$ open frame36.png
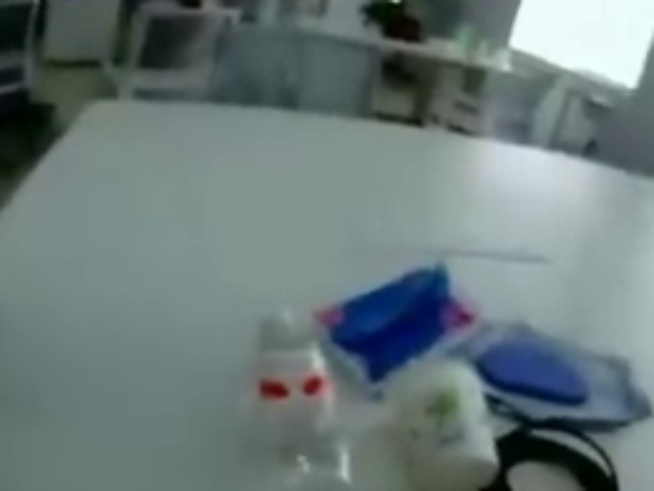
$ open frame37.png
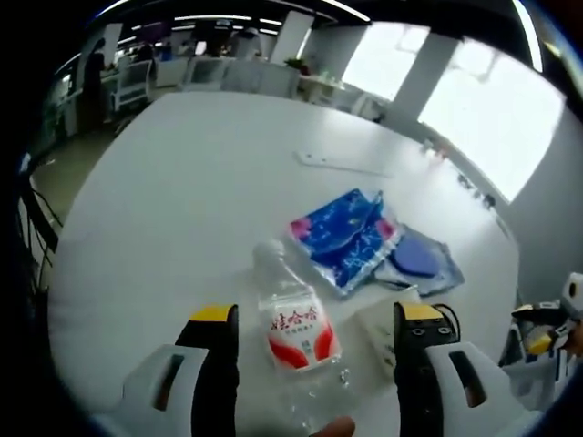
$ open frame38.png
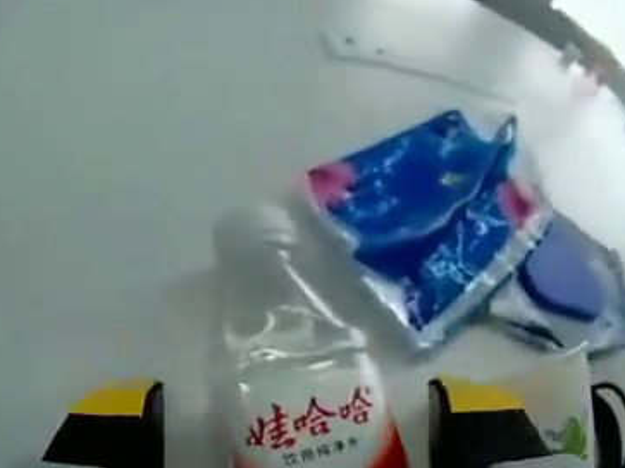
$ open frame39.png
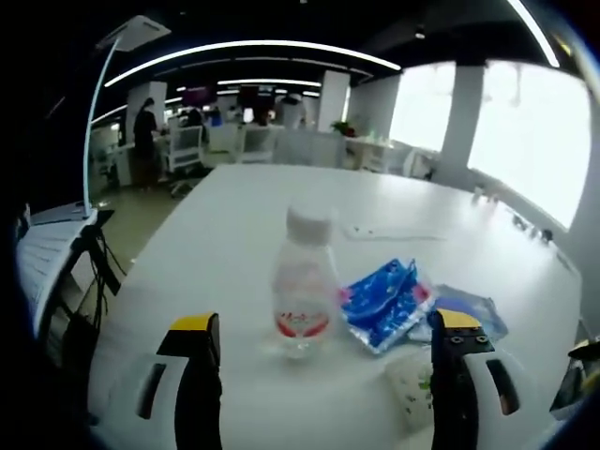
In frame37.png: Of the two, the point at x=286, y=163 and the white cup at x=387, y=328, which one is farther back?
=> Out of the point at x=286, y=163 and the white cup at x=387, y=328, the one further from the camera is the point at x=286, y=163.
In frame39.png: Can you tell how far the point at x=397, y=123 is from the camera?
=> By my estimate, the point at x=397, y=123 is 3.61 meters from the camera.
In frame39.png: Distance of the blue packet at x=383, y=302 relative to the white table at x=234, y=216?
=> distance from the white table at x=234, y=216 to the blue packet at x=383, y=302 is roughly 0.38 meters
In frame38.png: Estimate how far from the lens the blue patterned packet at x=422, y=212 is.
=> The z-distance from the camera to the blue patterned packet at x=422, y=212 is 0.17 meters.
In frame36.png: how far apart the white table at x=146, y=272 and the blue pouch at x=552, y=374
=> The blue pouch at x=552, y=374 lies at a distance from the white table at x=146, y=272 of about 0.41 meters.
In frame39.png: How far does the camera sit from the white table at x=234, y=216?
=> The camera sees the white table at x=234, y=216 at a depth of 0.45 meters.
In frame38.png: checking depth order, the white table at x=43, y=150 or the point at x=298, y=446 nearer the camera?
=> Of the white table at x=43, y=150 and the point at x=298, y=446, the camera is closer to the point at x=298, y=446.
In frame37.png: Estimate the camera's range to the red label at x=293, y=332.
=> Looking through the camera, the red label at x=293, y=332 is about 0.11 meters away.
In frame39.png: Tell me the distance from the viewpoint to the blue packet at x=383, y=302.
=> The blue packet at x=383, y=302 lies at roughly 0.23 meters from the camera.
